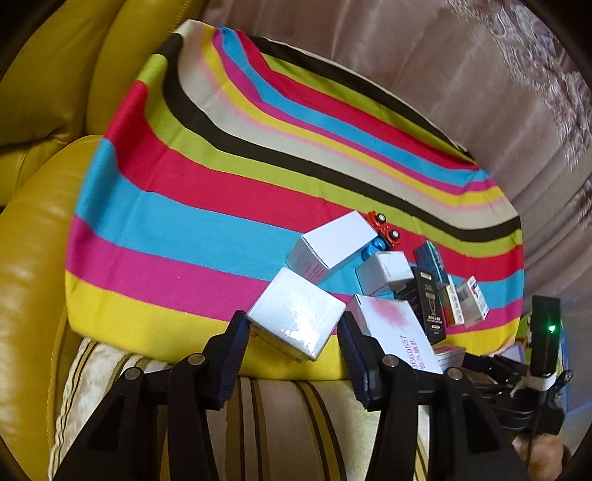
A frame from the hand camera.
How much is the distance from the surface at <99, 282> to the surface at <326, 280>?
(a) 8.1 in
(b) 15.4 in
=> a
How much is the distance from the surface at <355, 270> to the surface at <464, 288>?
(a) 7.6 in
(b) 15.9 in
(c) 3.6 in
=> a
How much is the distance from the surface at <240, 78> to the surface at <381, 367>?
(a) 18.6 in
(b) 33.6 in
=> a
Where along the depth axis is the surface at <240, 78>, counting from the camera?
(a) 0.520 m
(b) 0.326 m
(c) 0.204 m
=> b
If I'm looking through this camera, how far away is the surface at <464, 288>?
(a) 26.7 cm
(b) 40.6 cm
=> a
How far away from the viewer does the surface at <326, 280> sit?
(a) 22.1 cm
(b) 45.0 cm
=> a
